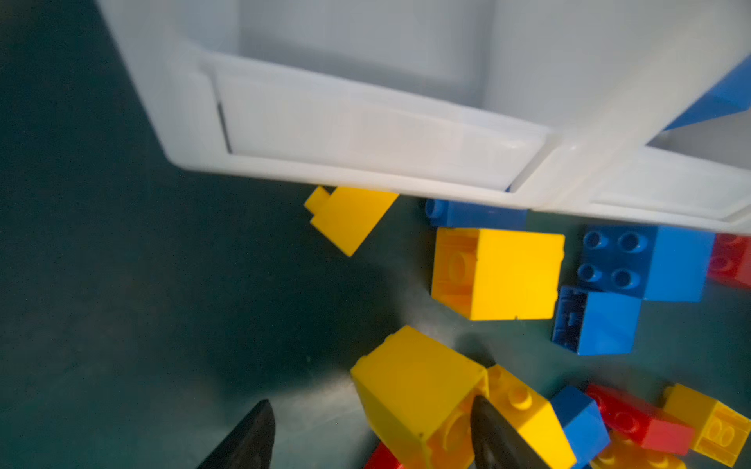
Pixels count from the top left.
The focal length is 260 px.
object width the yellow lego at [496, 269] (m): 0.032
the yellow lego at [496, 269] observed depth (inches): 3.8
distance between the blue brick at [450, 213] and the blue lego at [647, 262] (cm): 9.3
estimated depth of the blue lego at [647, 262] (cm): 11.6
